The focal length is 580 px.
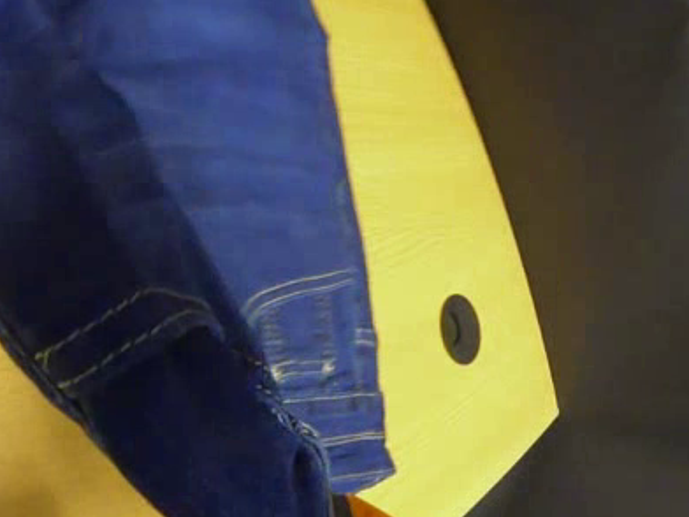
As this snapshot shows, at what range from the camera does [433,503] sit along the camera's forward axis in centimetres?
36.9

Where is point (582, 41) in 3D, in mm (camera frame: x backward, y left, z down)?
(-389, -193, -193)

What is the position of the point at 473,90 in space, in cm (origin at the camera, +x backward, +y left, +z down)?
(-48.6, -12.1, -17.3)

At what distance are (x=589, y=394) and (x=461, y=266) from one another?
0.668 ft

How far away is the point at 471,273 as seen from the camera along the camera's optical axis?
445 mm

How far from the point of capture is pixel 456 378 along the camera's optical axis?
40.7cm

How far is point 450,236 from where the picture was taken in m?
0.433

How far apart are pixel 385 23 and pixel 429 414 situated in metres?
0.343

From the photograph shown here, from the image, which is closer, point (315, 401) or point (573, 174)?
point (315, 401)

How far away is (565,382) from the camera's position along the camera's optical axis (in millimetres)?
506

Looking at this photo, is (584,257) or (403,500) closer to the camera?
(403,500)

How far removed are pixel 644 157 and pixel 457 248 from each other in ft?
0.568

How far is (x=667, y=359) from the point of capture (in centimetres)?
41.7

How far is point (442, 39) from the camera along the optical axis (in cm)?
48.4

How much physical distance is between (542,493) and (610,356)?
0.537 feet

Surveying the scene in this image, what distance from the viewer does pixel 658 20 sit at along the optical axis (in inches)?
13.27
